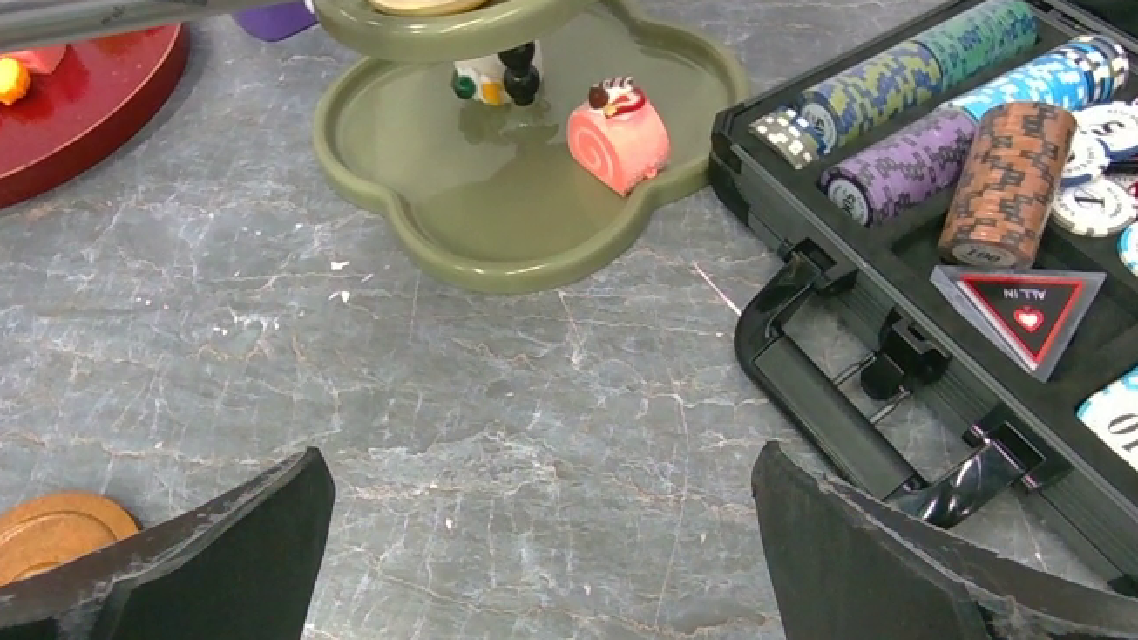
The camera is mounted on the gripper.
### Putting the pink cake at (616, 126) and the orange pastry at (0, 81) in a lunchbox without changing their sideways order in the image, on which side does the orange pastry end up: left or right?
Left.

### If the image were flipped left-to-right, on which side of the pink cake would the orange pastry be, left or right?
Right.

